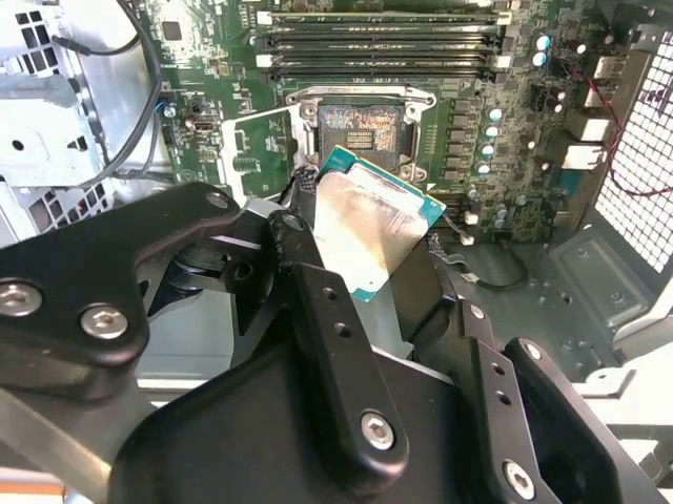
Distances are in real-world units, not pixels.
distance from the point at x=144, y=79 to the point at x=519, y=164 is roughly 28 centimetres
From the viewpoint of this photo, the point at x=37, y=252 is 7 centimetres away.
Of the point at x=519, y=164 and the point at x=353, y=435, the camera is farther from the point at x=519, y=164.
